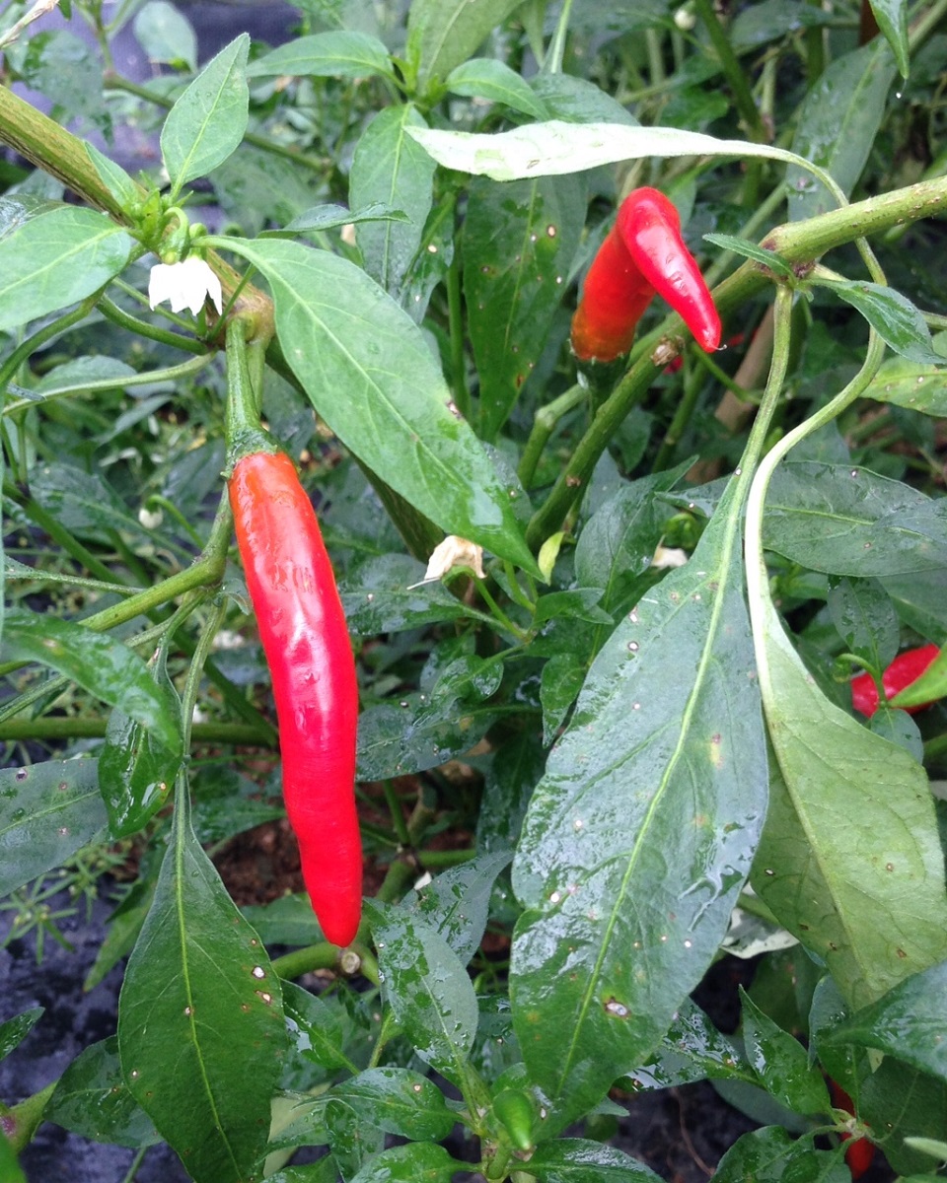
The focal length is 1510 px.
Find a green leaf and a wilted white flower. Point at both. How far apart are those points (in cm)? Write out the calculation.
Green leaf: at (638, 829), depth: about 27.3 cm
Wilted white flower: at (184, 285), depth: about 29.5 cm
Gap across the image: about 13.4 cm
Depth gap = 29.5 - 27.3 = 2.2 cm
Distance = sqrt(gap across the image^2 + depth gap^2) = sqrt(13.4^2 + 2.2^2) = 13.6 cm
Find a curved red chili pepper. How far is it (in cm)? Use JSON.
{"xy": [304, 679], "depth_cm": 29.2}
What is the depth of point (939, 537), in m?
0.31
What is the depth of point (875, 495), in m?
0.33
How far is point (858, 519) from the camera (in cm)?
32.6
